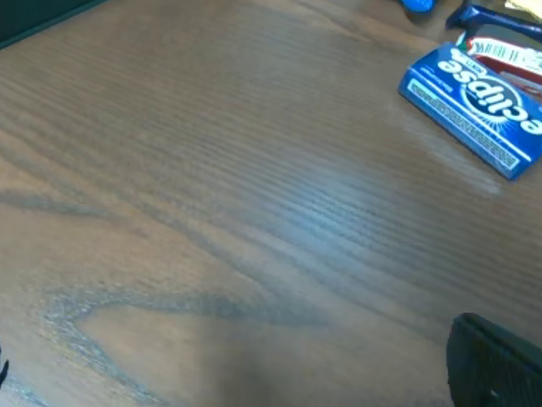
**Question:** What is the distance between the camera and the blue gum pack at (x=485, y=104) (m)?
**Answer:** 0.244

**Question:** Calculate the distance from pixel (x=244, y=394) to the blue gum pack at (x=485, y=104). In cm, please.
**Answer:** 18.2

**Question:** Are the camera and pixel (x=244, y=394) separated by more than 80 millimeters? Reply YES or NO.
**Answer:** YES

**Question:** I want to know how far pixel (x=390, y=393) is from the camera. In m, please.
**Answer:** 0.189

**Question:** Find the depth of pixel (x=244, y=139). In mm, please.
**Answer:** 244

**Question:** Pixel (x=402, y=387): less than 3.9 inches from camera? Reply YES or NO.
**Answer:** NO

